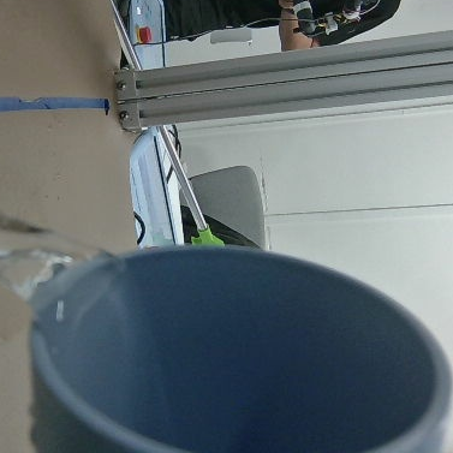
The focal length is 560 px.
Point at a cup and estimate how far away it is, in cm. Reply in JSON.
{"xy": [179, 350], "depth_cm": 16.8}
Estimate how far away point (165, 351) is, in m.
0.168
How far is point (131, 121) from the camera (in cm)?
61.1
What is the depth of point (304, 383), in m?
0.157
